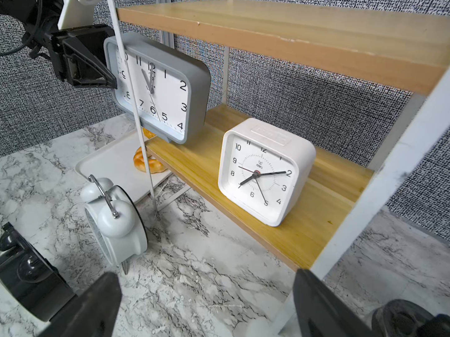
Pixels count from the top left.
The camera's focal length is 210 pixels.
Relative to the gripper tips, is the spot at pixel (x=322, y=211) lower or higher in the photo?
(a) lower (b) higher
(b) higher

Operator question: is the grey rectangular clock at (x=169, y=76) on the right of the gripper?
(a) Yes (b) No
(b) No

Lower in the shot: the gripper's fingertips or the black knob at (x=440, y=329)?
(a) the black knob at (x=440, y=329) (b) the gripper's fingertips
(a) the black knob at (x=440, y=329)

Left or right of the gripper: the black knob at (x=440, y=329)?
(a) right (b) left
(a) right

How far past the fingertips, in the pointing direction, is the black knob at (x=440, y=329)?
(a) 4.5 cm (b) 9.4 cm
(a) 4.5 cm

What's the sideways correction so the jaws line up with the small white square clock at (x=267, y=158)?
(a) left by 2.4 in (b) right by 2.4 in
(b) right by 2.4 in

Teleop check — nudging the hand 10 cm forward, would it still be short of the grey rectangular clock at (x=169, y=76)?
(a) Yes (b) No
(a) Yes

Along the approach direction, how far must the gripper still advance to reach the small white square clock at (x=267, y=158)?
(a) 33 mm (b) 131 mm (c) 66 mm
(b) 131 mm

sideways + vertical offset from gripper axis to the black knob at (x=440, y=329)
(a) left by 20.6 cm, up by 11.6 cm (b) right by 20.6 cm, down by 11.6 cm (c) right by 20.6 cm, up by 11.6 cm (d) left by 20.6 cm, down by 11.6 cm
(b) right by 20.6 cm, down by 11.6 cm

